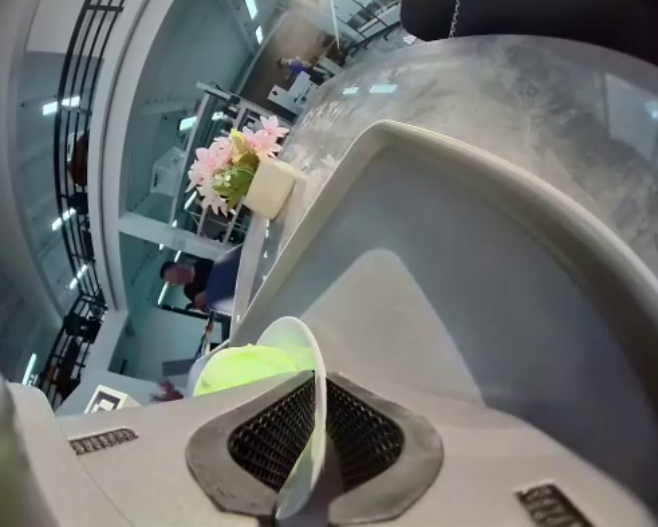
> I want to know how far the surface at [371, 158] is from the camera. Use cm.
Its depth is about 14.6 cm.
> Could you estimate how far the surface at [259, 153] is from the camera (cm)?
36.4 cm from the camera.
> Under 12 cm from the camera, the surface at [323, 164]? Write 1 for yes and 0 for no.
0
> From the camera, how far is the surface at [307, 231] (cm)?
Around 19.0 cm.
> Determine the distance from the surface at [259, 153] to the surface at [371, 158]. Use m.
Around 0.309 m, point to point.
